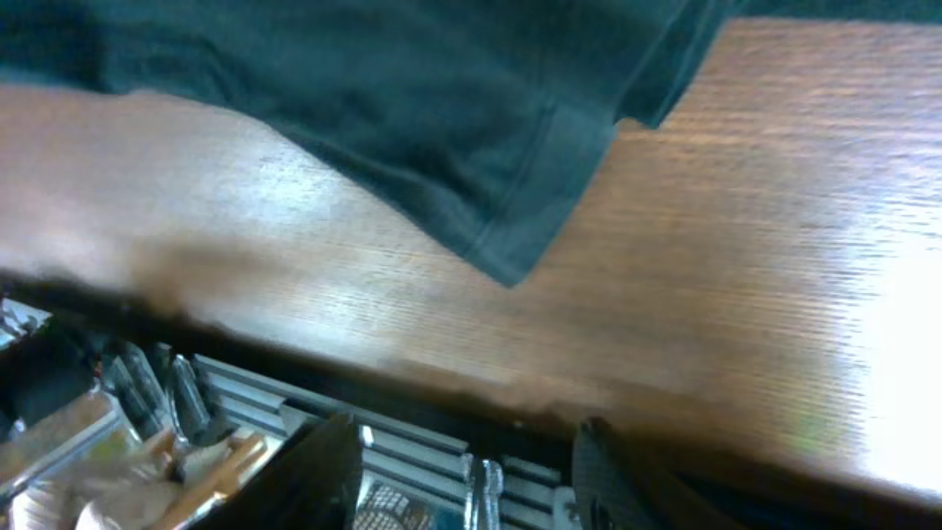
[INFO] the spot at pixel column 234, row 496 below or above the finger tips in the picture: below
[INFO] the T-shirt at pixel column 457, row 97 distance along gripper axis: 11.2 cm
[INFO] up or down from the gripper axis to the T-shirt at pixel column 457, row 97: up
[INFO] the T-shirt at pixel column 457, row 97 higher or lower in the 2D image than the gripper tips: higher
